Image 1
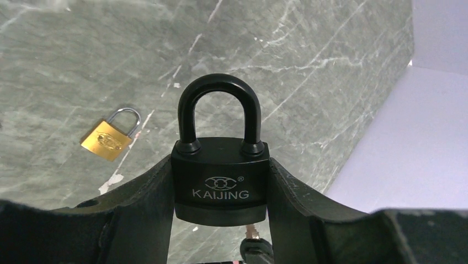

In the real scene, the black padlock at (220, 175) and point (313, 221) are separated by 68 mm, point to point.
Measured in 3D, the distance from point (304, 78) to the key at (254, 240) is 304 mm.
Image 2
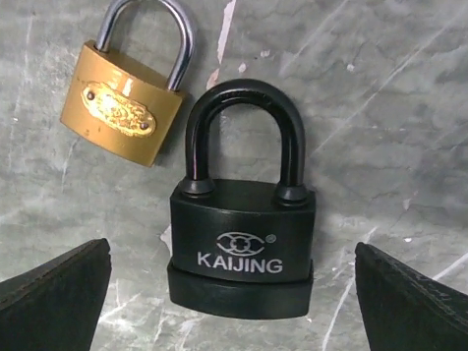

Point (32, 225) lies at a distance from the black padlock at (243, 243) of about 105 mm.
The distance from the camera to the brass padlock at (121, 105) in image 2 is 147 mm.
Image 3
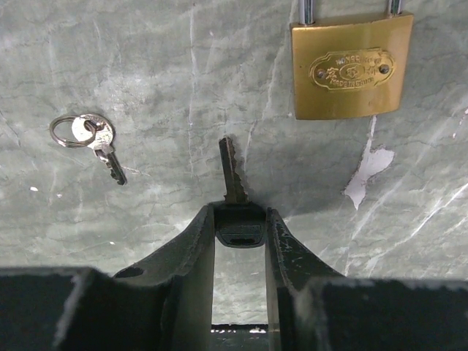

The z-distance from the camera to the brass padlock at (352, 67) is 98 mm.
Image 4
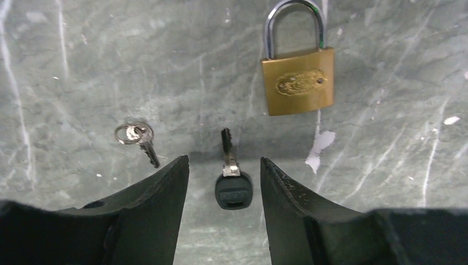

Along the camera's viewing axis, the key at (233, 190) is 165 mm out.
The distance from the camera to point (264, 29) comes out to 122 mm.
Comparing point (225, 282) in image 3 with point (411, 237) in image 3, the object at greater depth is point (411, 237) in image 3.
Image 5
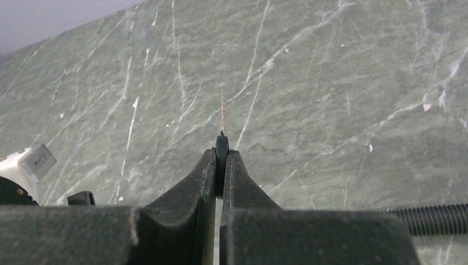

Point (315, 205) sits 319 mm from the camera.
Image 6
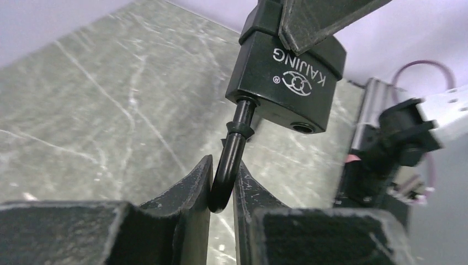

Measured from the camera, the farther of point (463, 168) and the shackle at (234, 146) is point (463, 168).
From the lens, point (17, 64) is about 501 mm away.
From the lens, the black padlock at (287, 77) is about 109 mm away.
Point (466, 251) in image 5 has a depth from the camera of 255 mm.
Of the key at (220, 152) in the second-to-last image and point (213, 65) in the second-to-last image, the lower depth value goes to the key at (220, 152) in the second-to-last image.
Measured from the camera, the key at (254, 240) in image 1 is 182 mm away.
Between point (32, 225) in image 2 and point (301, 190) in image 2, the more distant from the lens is point (32, 225) in image 2.
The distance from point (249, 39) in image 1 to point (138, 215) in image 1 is 273 mm.
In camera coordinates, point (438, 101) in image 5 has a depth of 320 mm.
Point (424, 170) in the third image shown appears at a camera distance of 132 mm.
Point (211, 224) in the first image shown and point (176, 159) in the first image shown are 46 mm apart.
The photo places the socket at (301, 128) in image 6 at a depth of 128 mm.
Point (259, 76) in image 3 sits 114 mm from the camera.
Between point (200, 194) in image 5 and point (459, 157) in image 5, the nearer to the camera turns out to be point (200, 194) in image 5.
